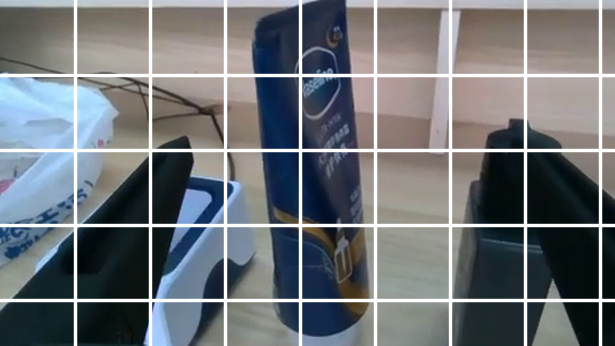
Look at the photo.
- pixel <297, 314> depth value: 21.9 cm
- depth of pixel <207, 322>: 27.7 cm
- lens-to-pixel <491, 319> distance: 19.1 cm
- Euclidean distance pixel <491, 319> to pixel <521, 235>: 4.5 cm
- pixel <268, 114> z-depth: 16.0 cm
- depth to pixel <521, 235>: 17.5 cm
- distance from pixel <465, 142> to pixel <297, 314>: 33.8 cm
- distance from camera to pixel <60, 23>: 70.1 cm
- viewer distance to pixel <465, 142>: 47.8 cm
